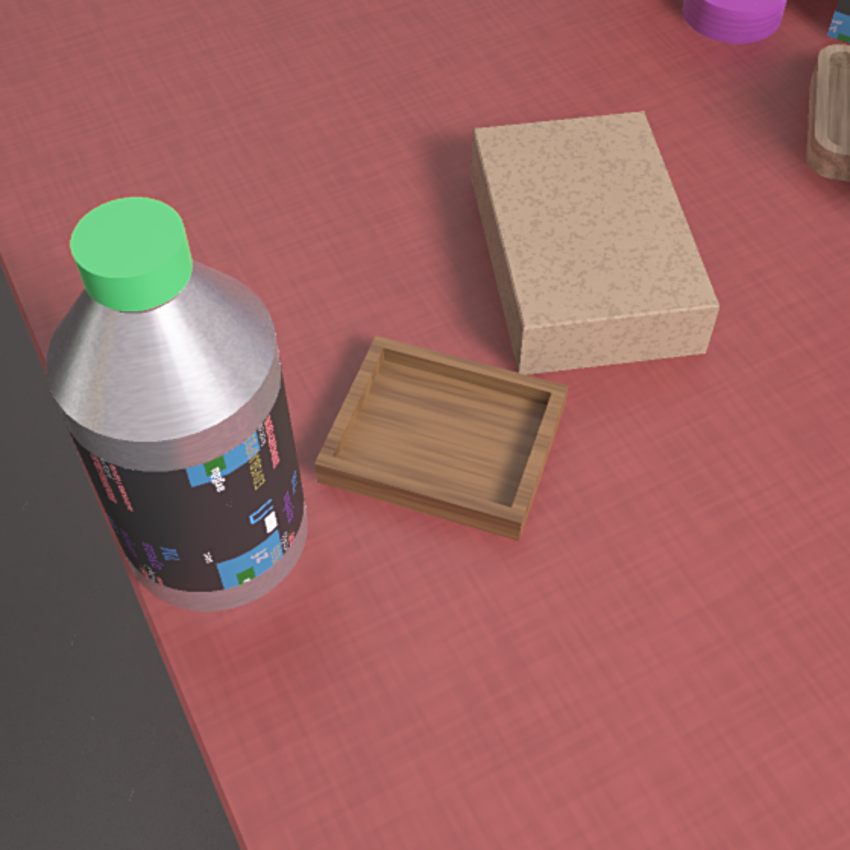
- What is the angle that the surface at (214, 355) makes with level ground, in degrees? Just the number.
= 55
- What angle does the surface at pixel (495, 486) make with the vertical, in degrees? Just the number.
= 90
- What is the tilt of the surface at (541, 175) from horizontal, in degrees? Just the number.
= 0
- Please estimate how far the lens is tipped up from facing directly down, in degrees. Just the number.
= 35
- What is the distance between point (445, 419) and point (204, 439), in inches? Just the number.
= 5.6
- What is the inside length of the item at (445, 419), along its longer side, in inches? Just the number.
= 2.8
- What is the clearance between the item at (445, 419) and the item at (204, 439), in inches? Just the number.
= 0.3
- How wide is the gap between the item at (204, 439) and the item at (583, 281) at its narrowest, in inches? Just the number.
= 4.1
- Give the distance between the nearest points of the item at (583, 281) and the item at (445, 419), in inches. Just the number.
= 0.3
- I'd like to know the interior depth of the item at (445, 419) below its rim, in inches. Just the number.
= 0.3
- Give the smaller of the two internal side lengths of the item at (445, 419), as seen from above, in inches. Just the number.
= 2.2
